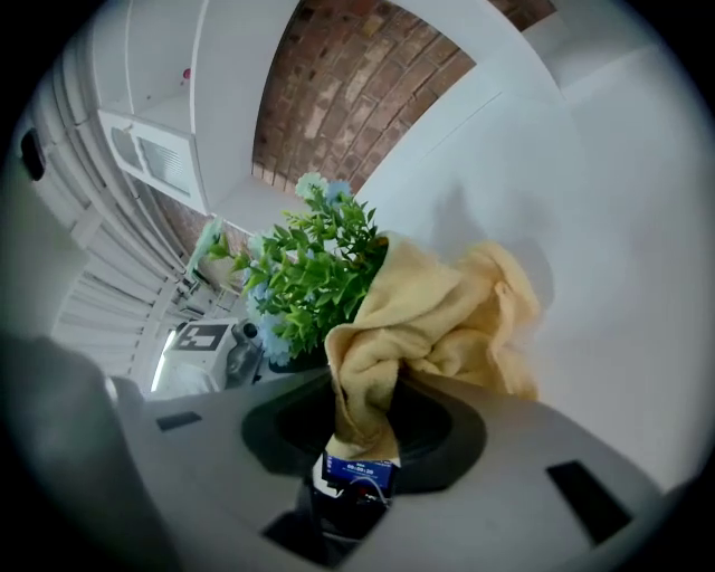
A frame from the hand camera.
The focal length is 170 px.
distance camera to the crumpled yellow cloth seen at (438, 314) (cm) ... 10
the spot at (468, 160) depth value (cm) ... 22
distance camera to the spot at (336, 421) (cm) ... 8
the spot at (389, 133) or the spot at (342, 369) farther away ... spot at (389, 133)
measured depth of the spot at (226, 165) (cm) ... 38
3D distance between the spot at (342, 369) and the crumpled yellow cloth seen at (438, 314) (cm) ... 6
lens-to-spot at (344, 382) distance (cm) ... 8
